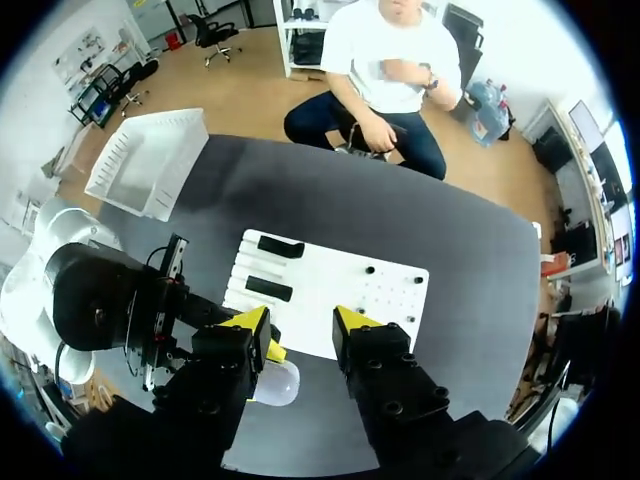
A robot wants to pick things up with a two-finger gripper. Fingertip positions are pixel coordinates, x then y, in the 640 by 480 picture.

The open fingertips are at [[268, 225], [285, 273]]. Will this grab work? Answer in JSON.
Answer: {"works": true}

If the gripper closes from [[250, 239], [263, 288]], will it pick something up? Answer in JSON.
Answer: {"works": false, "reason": "slips"}

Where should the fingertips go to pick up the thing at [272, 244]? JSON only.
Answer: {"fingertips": [[278, 264], [286, 236]]}

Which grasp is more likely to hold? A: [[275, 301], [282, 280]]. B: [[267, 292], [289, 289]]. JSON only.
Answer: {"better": "A", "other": "too_narrow"}

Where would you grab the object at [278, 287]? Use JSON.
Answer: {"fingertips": [[267, 302], [275, 275]]}

